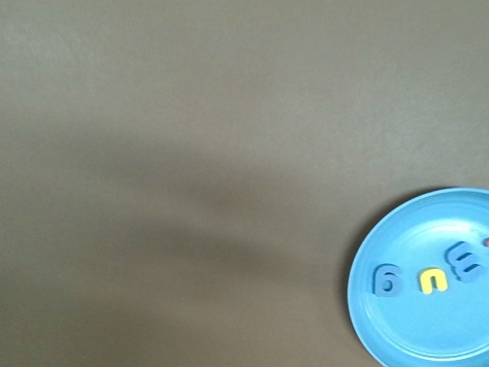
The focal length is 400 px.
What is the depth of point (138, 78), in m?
0.37
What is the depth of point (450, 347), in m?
0.40
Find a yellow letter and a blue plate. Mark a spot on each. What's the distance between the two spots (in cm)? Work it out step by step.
Yellow letter: pixel (429, 275), depth ≈ 38.0 cm
Blue plate: pixel (457, 278), depth ≈ 38.4 cm
Gap across the image ≈ 2.9 cm
Depth gap = 38.4 − 38.0 = 0.4 cm
Distance = √(gap across the image² + depth gap²) = √(2.9² + 0.4²) = 2.9 cm
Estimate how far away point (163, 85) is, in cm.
37.3
